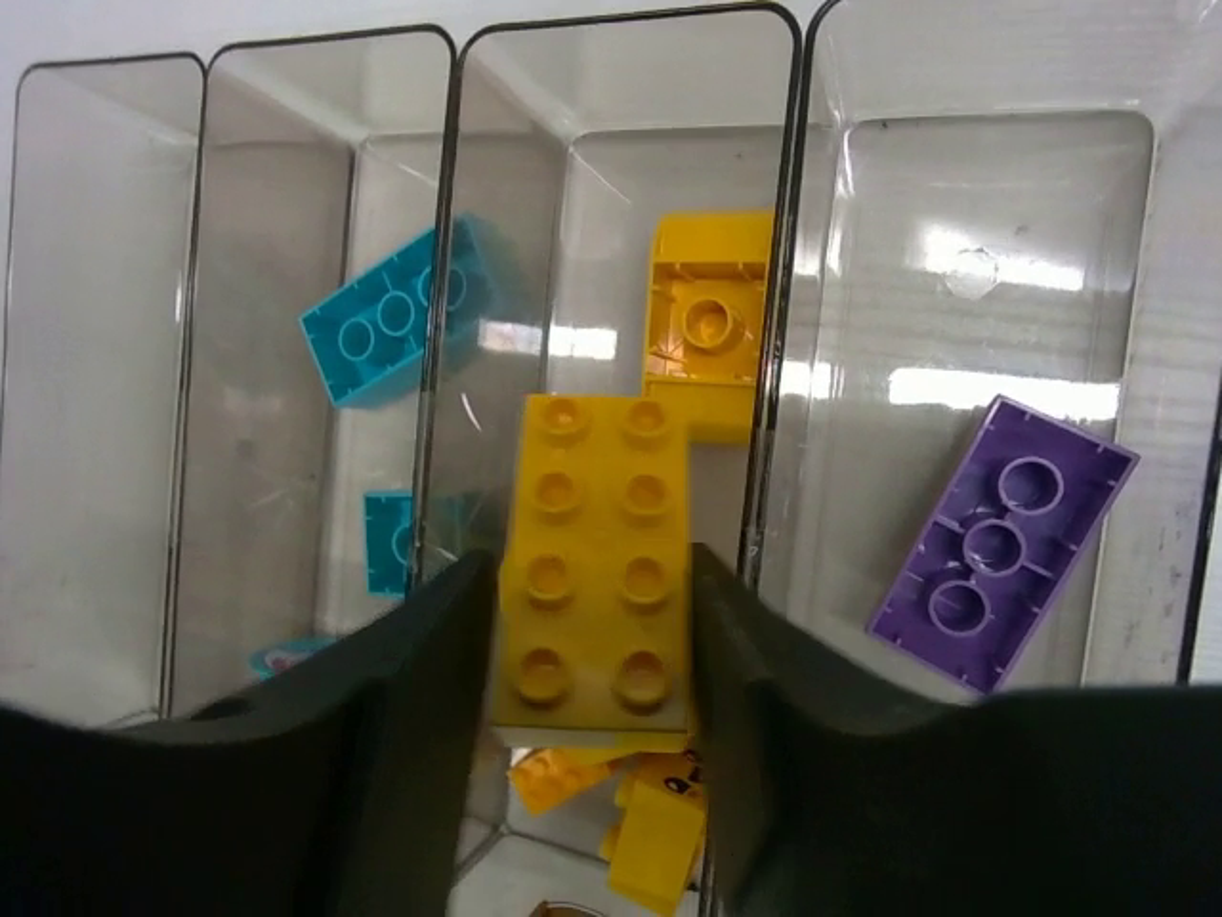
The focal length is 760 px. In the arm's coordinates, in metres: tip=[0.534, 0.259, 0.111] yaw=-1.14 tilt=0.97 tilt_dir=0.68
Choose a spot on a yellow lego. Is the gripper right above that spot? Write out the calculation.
Yellow lego: pixel (711, 256)
Spot straight below the gripper: (588, 561)
Gap right in the picture ≈ 0.016 m
Gap up in the picture ≈ 0.072 m
Picture right, in the arm's axes = (cos(yaw), sin(yaw)) = (cos(-1.14), sin(-1.14)) = (0.418, -0.909)
Picture up, in the arm's axes = (-sin(yaw), cos(yaw)) = (0.909, 0.418)
Move = gap right × picture right + gap up × picture up = 0.016 × (0.418, -0.909) + 0.072 × (0.909, 0.418) = (0.072, 0.016) m
New position = tip + move = (0.534, 0.259) + (0.072, 0.016) = (0.606, 0.275) m
Distance to move = √(0.072² + 0.016²) = 0.074 m
Lined up (within 0.02 m)? 0.074 ≥ 0.02, so no
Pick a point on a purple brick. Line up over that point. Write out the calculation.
Purple brick: pixel (1037, 482)
Spot straight below the gripper: (588, 561)
Gap right in the picture ≈ 0.088 m
Gap up in the picture ≈ 0.015 m
Picture right, in the arm's axes = (cos(yaw), sin(yaw)) = (cos(-1.14), sin(-1.14)) = (0.418, -0.909)
Picture up, in the arm's axes = (-sin(yaw), cos(yaw)) = (0.909, 0.418)
Move = gap right × picture right + gap up × picture up = 0.088 × (0.418, -0.909) + 0.015 × (0.909, 0.418) = (0.050, -0.074) m
New position = tip + move = (0.534, 0.259) + (0.050, -0.074) = (0.584, 0.185) m
Distance to move = √(0.050² + (-0.074)²) = 0.089 m
Lined up before moving (within 0.02 m)? 0.089 ≥ 0.02, so no
